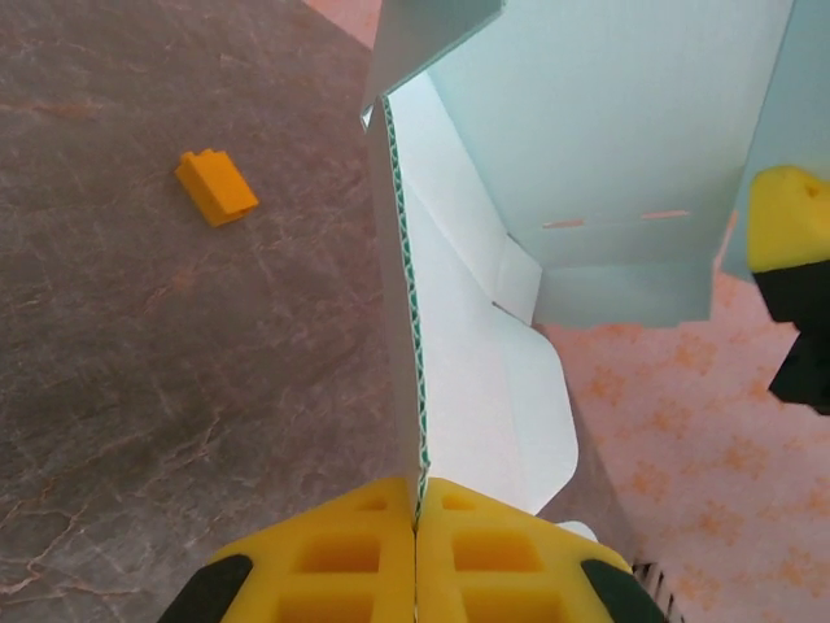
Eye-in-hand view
**Is the little orange block at x=209, y=175 closer to the right or left edge of the photo?**
left

**Ignoring the half of the frame that the little orange block at x=209, y=175 is in, which half remains to look at, right or left?**
right

